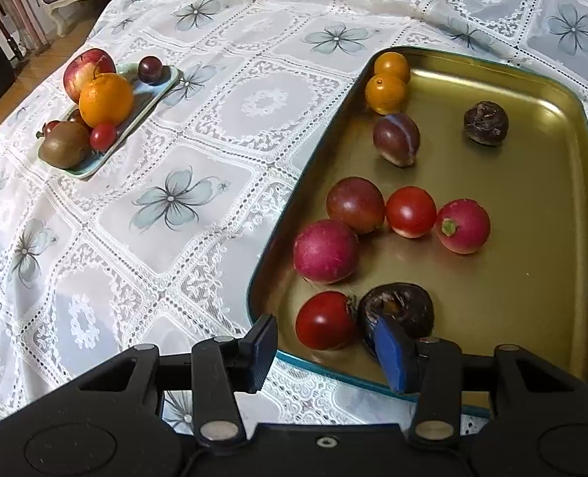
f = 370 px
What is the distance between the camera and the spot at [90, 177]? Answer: approx. 35.8 centimeters
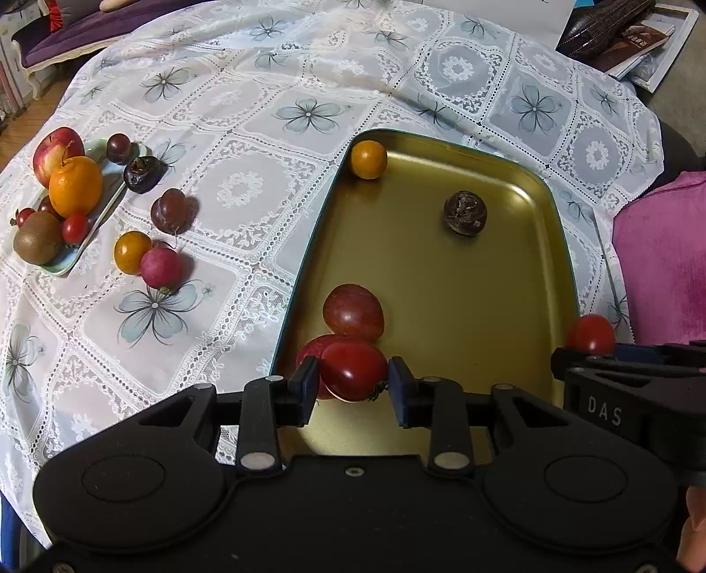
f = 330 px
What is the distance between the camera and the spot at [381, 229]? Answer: approx. 28.4 centimeters
